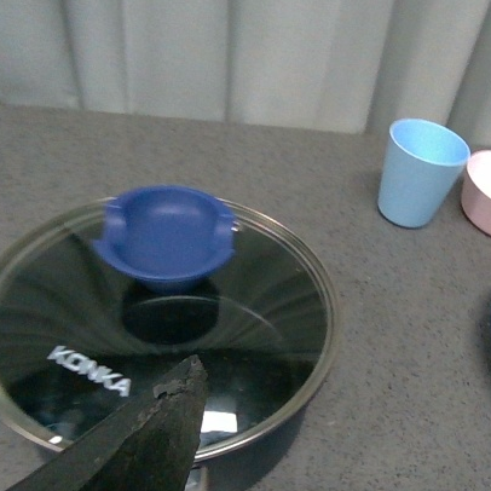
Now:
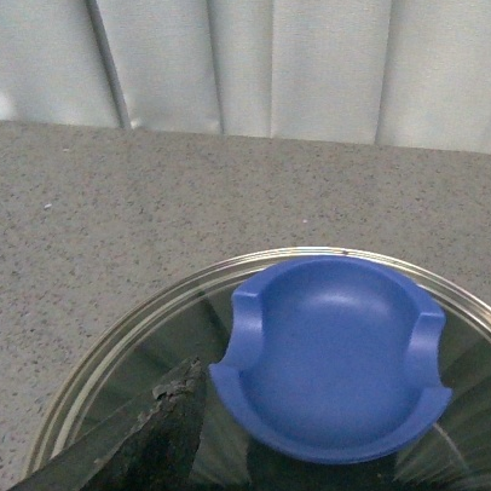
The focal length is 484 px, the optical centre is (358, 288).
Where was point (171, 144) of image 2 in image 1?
[31, 117]
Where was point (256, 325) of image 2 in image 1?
[122, 223]
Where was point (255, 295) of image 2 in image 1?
[120, 207]
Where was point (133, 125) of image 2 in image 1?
out of view
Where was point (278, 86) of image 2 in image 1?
[133, 69]
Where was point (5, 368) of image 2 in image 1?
out of view
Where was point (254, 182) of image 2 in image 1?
[116, 152]
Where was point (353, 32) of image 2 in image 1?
[196, 26]
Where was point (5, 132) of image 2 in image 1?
out of view
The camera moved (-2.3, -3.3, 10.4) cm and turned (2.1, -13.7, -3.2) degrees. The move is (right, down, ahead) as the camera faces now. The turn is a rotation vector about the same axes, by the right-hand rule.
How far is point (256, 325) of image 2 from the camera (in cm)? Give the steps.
In image 1: (122, 223)
Lens distortion: small
Without the rotation = (122, 223) rotated by (-2.1, 13.7, 3.2) degrees = (256, 237)
Disparity in y = 237 - 325 = -88 px
Pixels from centre = 237 - 288 = -51 px
Depth = (focal length * move down - pixels from centre * move ahead) / disparity = (484 * (-3.3) - (-51) * 10.4) / (-88) = (-1597.2 - (-530.4)) / (-88) = -1066.8 / (-88) = 12.1 cm
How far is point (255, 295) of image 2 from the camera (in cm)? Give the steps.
In image 1: (120, 207)
Lens distortion: small
Without the rotation = (120, 207) rotated by (-2.1, 13.7, 3.2) degrees = (256, 222)
Disparity in y = 222 - 295 = -73 px
Pixels from centre = 222 - 288 = -66 px
Depth = (focal length * move down - pixels from centre * move ahead) / disparity = (484 * (-3.3) - (-66) * 10.4) / (-73) = (-1597.2 - (-686.4)) / (-73) = -910.8 / (-73) = 12.5 cm
